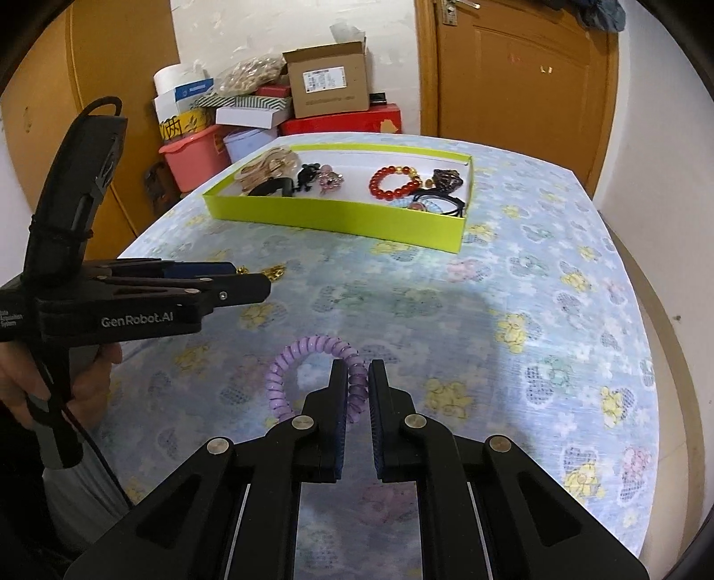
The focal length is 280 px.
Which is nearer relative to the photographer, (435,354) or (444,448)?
(444,448)

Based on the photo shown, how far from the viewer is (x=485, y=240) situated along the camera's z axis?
0.694ft

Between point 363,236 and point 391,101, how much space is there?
35.79 inches

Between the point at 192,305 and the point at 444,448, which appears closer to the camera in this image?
the point at 444,448

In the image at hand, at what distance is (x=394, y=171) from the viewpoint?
30.2 centimetres

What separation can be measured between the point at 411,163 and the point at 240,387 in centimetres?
29.7

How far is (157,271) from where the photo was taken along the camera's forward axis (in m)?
0.156

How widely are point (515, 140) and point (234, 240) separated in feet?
3.636

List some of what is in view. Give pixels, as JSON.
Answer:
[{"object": "purple spiral hair tie", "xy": [308, 370]}]

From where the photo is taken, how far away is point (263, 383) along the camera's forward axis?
146 mm

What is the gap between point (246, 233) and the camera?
0.251 meters

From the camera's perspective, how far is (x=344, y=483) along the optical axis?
0.107 meters

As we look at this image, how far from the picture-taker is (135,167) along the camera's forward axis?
24.21 inches

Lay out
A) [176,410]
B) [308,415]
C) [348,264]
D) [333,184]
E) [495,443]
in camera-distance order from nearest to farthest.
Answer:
[495,443] → [308,415] → [176,410] → [348,264] → [333,184]

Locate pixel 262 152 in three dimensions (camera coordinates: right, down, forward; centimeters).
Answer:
(-17.8, -28.0, 44.8)

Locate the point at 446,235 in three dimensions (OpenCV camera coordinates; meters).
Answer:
(0.068, -0.048, 0.195)

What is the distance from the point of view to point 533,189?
0.897ft

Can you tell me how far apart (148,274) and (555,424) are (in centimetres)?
26.8
